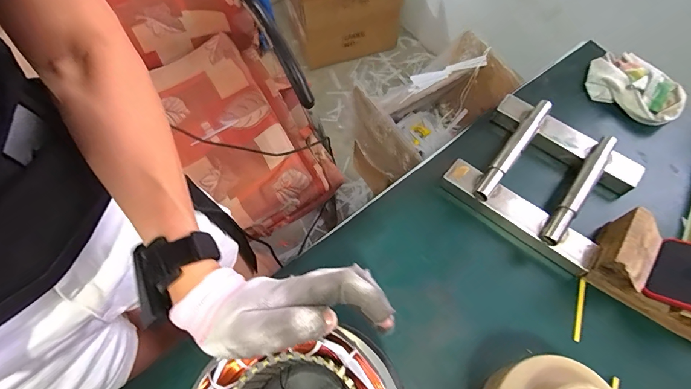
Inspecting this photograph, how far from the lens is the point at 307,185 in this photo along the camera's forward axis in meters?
0.736

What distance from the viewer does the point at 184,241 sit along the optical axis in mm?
275

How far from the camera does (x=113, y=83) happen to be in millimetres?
277

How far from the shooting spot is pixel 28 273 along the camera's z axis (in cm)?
28.0

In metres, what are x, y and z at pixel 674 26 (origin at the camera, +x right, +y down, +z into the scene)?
(0.851, -0.434, 0.974)

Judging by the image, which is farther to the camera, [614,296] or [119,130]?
[614,296]

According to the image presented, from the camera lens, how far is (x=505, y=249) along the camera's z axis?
1.519 feet

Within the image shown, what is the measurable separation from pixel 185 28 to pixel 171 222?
0.698m

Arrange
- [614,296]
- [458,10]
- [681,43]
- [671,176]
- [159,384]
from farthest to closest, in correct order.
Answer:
[458,10], [681,43], [671,176], [614,296], [159,384]

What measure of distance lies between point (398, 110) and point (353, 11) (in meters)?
0.548

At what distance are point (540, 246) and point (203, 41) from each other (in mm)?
801

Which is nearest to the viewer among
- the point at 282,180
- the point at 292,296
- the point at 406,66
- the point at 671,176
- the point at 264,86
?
the point at 292,296

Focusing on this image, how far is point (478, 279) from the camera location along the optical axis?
0.446 m

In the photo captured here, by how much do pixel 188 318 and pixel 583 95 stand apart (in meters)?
0.619

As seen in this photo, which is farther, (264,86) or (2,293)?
(264,86)

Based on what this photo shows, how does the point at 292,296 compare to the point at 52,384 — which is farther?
the point at 52,384

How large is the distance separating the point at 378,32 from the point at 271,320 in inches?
51.18

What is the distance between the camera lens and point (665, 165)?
0.517 m

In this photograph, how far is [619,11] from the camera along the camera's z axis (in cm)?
110.8

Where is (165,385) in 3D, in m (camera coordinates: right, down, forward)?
(-0.190, 0.201, 0.397)

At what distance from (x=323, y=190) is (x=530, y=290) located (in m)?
0.421

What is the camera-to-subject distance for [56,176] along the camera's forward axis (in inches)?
11.59

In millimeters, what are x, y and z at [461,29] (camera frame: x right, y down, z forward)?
(423, -601, 1372)
